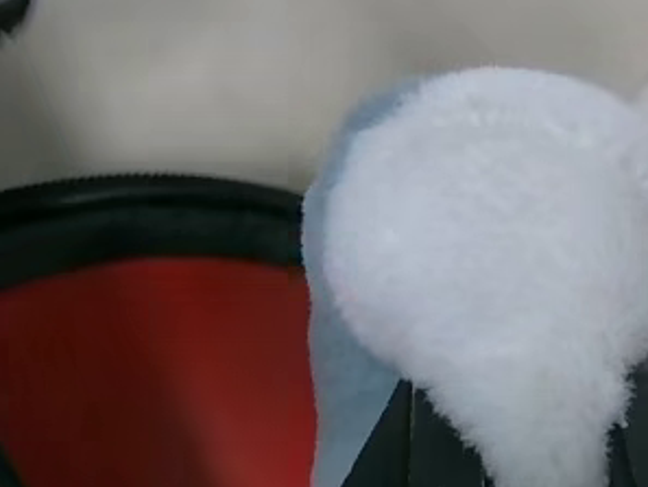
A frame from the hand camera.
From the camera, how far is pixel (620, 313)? 0.075 metres
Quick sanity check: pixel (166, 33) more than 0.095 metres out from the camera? Yes
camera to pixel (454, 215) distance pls 0.079 metres
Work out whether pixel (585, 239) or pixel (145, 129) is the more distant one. Pixel (145, 129)
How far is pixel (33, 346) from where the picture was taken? 0.148 metres
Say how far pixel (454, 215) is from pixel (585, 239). 0.012 metres
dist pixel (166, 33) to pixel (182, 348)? 0.080 metres
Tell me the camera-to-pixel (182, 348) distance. 0.148 metres
